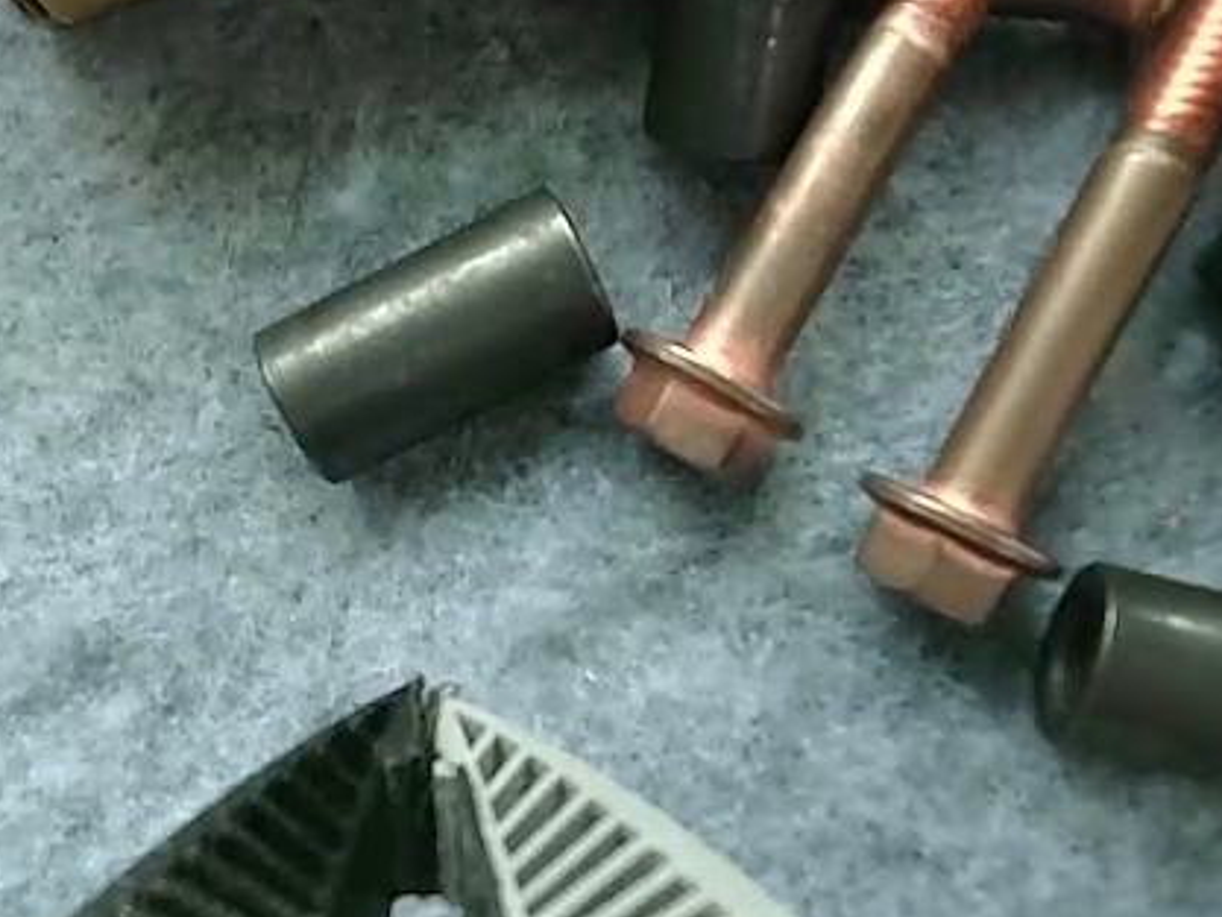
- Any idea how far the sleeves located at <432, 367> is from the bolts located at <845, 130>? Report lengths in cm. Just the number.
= 4.6
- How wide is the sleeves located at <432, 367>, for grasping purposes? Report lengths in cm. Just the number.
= 1.7
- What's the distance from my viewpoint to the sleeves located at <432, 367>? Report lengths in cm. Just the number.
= 13.0
